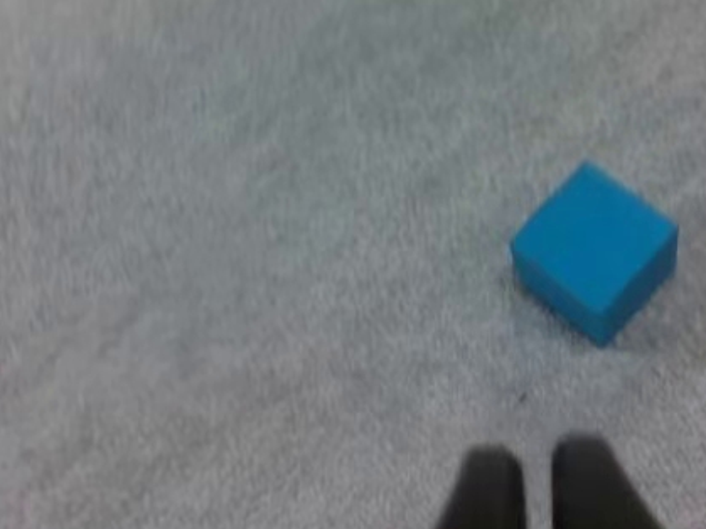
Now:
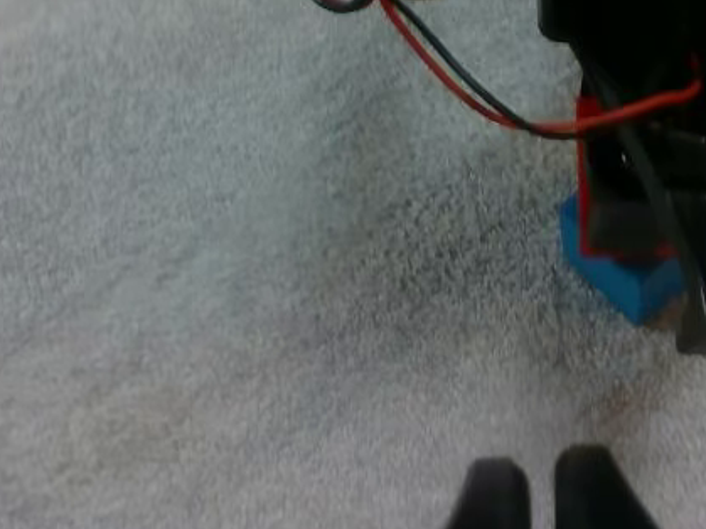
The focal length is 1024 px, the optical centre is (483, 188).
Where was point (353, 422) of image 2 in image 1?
[319, 480]
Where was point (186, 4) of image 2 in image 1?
[100, 47]
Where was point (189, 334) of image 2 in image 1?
[139, 404]
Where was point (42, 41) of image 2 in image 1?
out of view
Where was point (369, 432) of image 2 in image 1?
[338, 489]
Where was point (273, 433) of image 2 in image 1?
[238, 501]
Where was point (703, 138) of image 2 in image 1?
moved
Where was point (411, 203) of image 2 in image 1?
[358, 239]
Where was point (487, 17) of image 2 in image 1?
[418, 33]
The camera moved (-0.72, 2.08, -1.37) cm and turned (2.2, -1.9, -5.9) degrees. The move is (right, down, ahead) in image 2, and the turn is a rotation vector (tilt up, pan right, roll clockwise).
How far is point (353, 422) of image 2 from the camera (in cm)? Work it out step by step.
In image 1: (319, 480)
Lens distortion: small
Without the rotation = (319, 480) rotated by (-2.2, 1.9, 5.9) degrees = (321, 504)
Parallax in y = 504 - 422 = 82 px
Pixels from centre = 504 - 188 = 316 px
Depth = (focal length * move down - pixels from centre * move ahead) / parallax = (1024 * 2.08 - 316 * (-1.37)) / 82 = (2129.92 - (-432.92)) / 82 = 2562.84 / 82 = 31.3 cm
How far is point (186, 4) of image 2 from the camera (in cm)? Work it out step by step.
In image 1: (100, 47)
Lens distortion: small
Without the rotation = (100, 47) rotated by (-2.2, 1.9, 5.9) degrees = (154, 52)
Parallax in y = 52 - 4 = 48 px
Pixels from centre = 52 - 188 = -136 px
Depth = (focal length * move down - pixels from centre * move ahead) / parallax = (1024 * 2.08 - (-136) * (-1.37)) / 48 = (2129.92 - 186.32) / 48 = 1943.6 / 48 = 40.5 cm
